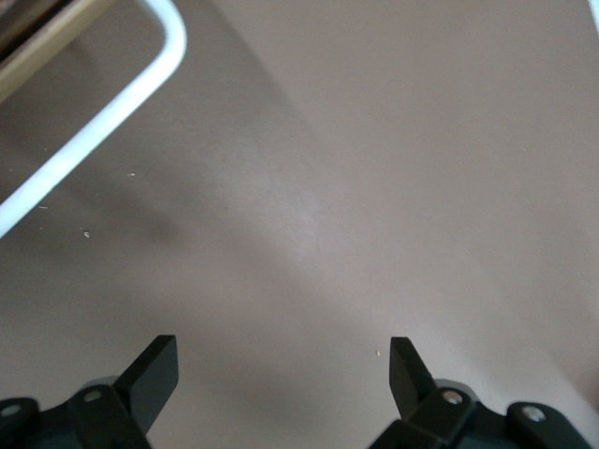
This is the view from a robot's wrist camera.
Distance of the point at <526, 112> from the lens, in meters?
0.410 meters
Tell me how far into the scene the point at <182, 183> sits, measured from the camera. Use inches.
11.1 inches
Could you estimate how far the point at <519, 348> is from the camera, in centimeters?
49.4 centimeters
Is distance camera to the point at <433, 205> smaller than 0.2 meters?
no
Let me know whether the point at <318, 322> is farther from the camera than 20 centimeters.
yes
